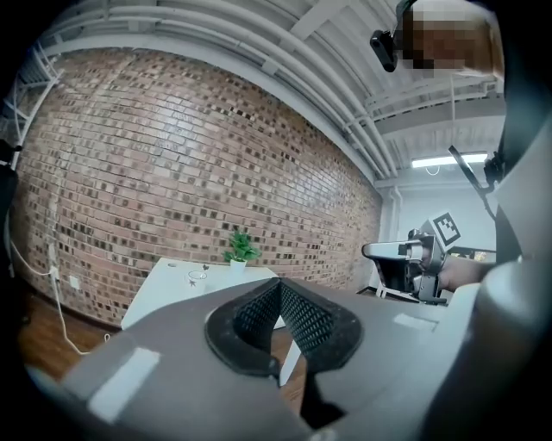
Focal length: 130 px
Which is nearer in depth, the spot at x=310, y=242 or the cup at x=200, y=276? the cup at x=200, y=276
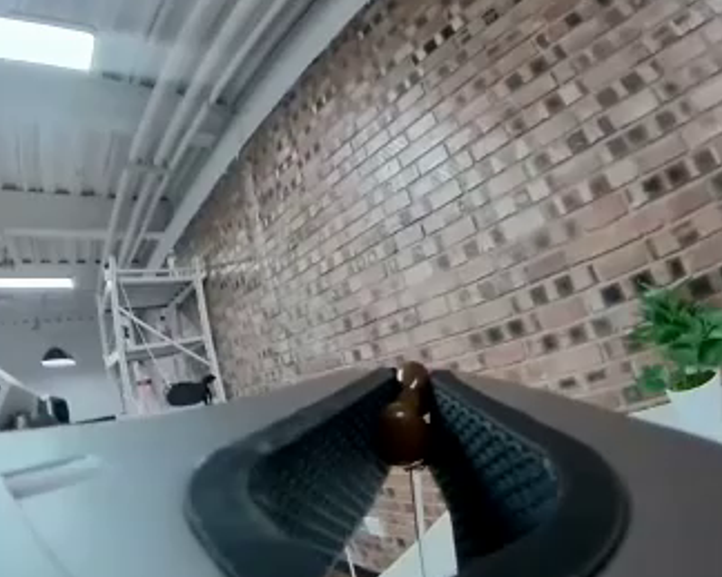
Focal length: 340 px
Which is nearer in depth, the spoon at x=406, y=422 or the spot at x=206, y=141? the spoon at x=406, y=422
